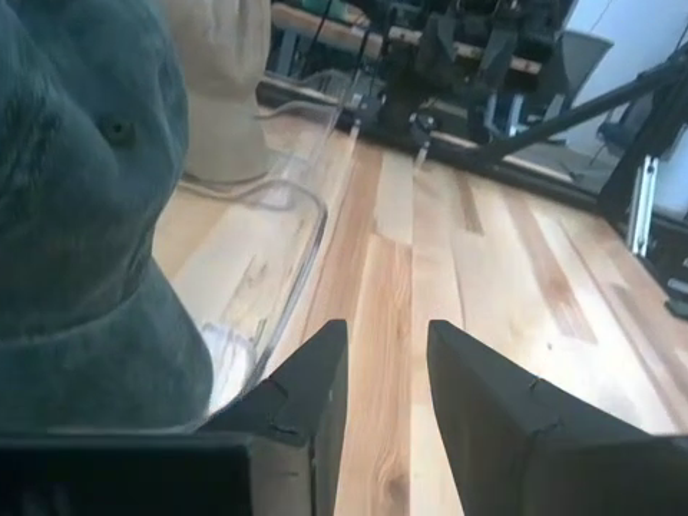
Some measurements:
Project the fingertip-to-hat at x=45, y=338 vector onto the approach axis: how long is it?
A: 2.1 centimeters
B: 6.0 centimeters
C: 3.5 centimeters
C: 3.5 centimeters

